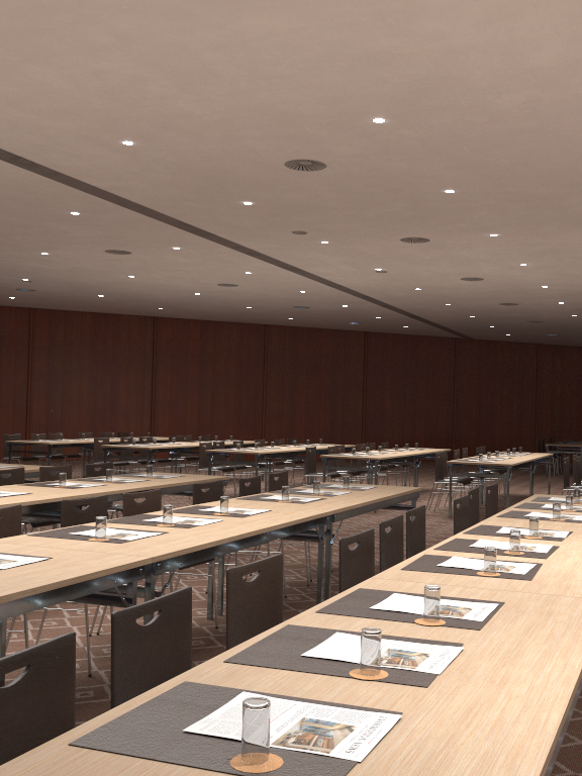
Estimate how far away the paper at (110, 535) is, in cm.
475.4
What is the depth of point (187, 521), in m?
5.386
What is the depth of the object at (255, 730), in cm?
174.7
